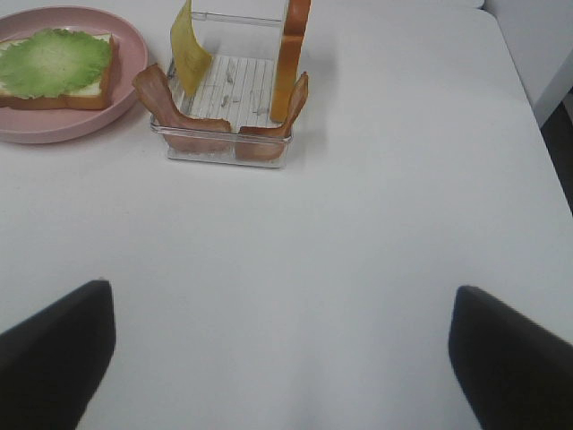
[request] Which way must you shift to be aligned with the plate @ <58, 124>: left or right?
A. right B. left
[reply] B
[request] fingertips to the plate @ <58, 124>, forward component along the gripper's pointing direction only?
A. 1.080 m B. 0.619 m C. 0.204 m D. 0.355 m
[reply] D
